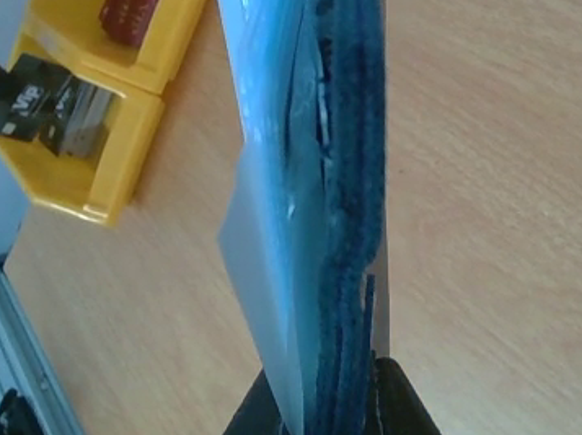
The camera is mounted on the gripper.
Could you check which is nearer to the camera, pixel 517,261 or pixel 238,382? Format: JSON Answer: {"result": "pixel 517,261"}
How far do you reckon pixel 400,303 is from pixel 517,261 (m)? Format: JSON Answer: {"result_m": 0.076}
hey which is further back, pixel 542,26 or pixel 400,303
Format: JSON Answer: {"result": "pixel 400,303"}
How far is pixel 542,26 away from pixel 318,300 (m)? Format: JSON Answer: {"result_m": 0.299}
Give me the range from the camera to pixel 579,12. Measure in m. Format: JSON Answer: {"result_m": 0.310}
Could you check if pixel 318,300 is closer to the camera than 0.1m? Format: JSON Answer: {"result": true}
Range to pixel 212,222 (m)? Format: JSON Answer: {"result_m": 0.495}
